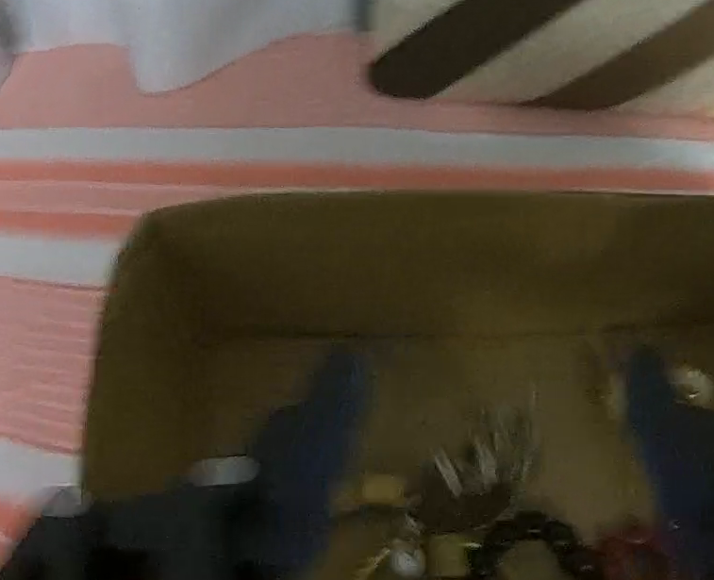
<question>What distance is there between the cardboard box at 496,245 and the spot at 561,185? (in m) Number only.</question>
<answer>0.140</answer>
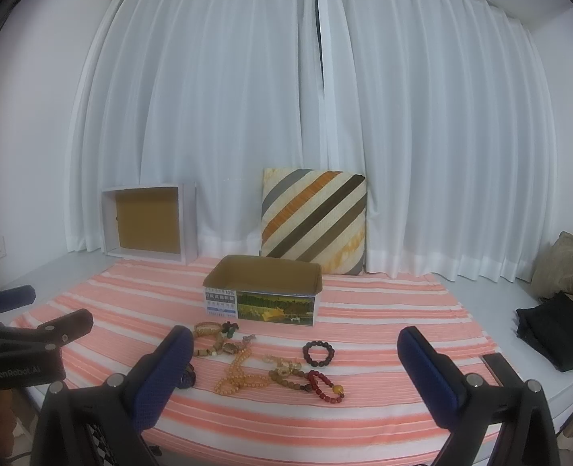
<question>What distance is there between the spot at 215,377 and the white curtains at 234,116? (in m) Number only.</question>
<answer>0.858</answer>
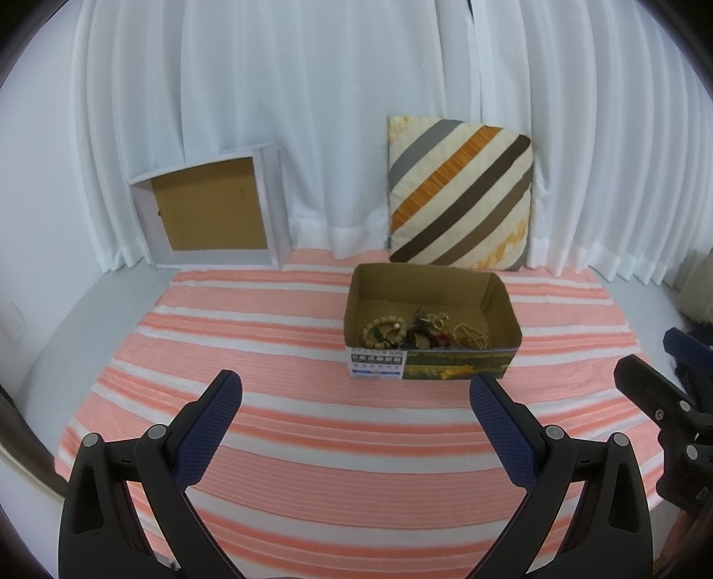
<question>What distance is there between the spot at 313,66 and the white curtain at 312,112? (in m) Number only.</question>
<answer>0.119</answer>
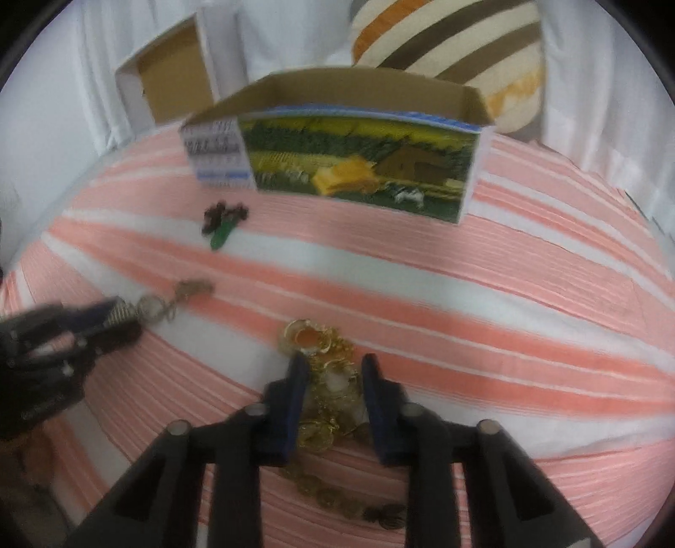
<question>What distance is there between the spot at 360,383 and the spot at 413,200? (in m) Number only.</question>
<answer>0.142</answer>
